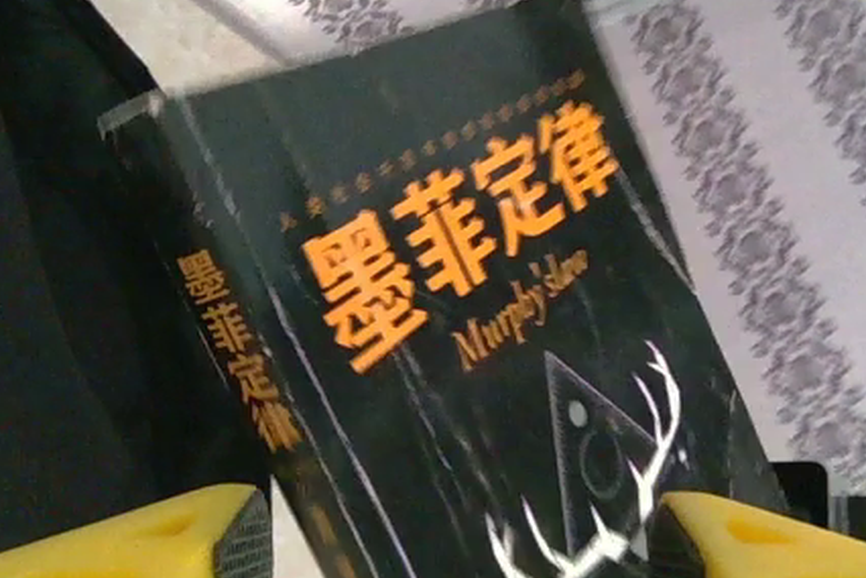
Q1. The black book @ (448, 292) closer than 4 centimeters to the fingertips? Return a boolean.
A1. false

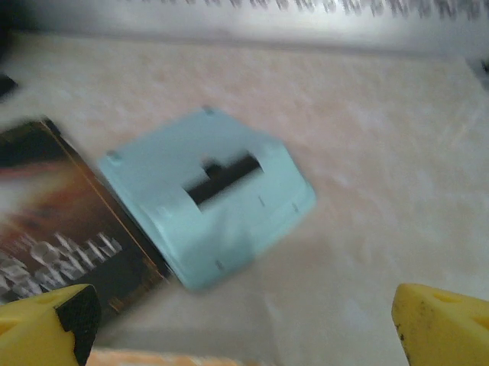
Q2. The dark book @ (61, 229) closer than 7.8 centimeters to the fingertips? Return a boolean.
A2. false

